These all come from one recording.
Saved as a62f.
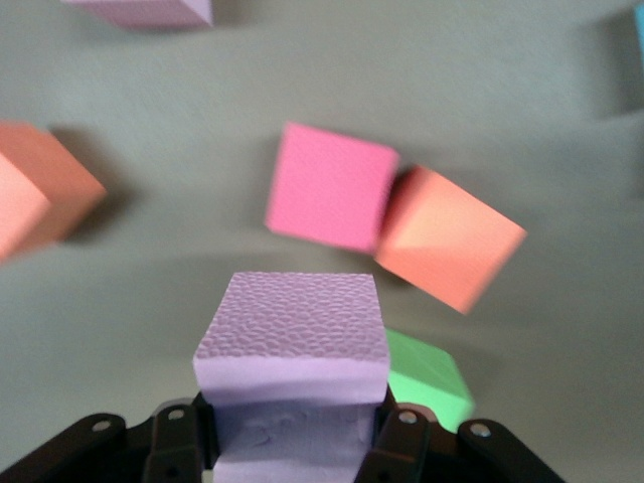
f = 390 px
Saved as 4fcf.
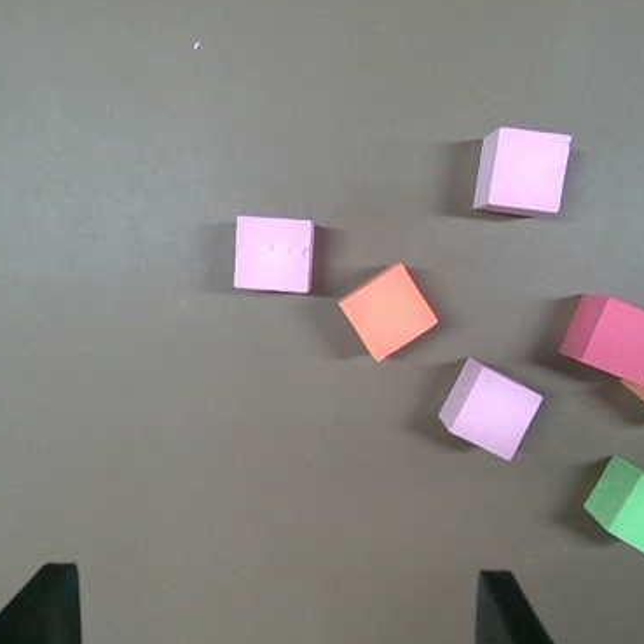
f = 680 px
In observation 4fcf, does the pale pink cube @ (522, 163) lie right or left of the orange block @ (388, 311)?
right

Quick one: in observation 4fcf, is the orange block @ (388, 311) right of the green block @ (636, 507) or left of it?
left

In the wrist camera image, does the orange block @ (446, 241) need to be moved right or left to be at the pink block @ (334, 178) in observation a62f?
left

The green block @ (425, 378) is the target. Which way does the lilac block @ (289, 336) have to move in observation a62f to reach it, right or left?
right

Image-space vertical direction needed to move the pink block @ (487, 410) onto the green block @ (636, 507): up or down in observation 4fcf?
down

